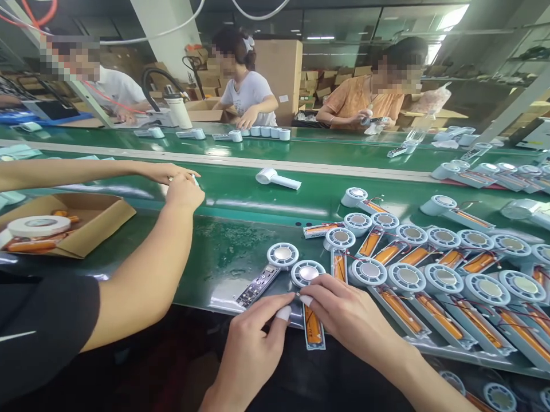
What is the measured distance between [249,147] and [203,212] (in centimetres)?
73.4

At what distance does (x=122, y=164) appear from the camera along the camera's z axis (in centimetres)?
51.9

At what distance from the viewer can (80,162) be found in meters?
0.498

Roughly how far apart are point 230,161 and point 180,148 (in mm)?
755

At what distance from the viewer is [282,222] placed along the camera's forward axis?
1.567 feet

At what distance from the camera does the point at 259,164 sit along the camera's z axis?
72.0cm

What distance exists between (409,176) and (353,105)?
2.276ft

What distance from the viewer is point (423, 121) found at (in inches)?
35.05

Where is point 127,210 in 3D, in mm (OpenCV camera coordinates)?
(-386, 17, 497)

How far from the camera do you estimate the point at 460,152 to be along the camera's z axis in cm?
88.3

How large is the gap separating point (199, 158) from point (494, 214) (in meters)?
1.035

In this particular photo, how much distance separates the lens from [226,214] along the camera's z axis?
1.664 ft

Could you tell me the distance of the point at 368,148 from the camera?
1.119 metres

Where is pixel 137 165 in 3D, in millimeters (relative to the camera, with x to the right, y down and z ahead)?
(-386, -151, 530)

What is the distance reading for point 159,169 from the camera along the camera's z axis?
0.543 meters

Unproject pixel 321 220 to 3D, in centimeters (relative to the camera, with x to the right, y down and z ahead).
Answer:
(12.5, 5.3, 48.0)
